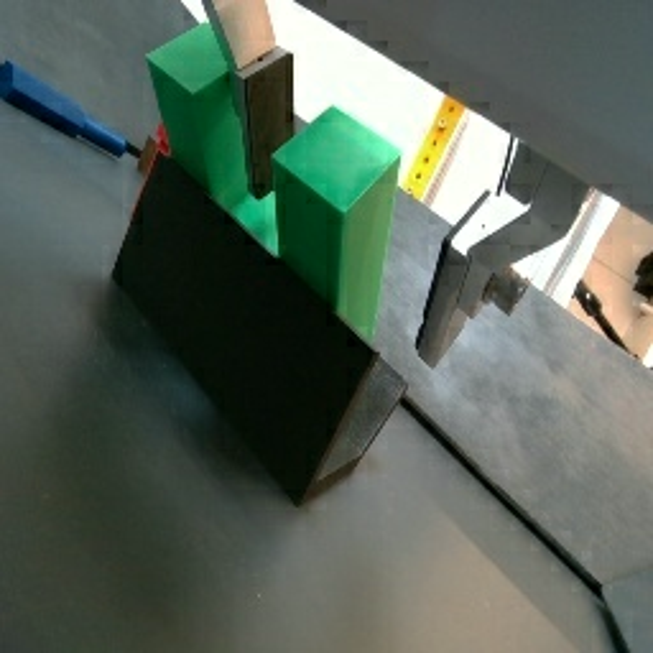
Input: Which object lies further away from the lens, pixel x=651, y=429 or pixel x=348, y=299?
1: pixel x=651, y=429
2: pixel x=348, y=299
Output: 1: pixel x=651, y=429
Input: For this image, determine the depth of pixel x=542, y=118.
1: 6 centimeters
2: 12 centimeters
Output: 1: 6 centimeters
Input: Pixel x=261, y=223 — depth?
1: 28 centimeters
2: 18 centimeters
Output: 2: 18 centimeters
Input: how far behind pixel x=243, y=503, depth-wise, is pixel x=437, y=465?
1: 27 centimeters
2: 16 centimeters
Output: 2: 16 centimeters
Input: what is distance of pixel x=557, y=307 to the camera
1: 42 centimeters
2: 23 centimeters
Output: 1: 42 centimeters
